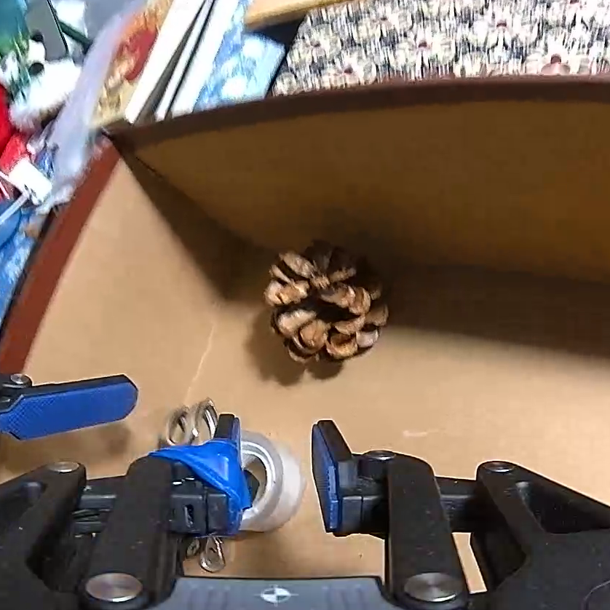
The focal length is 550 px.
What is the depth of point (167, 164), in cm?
22.9
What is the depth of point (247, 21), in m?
0.415
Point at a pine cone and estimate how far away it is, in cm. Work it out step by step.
Location: (322, 293)
Opposite edges: (306, 250), (347, 357)
Size in the image = sqrt((347 - 306)^2 + (357 - 250)^2) = 115 px
Physical size: about 4.8 cm
Depth = focal length * physical size / size in the image = 550 * 4.8 / 115 = 23.0 cm
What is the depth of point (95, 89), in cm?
49.8
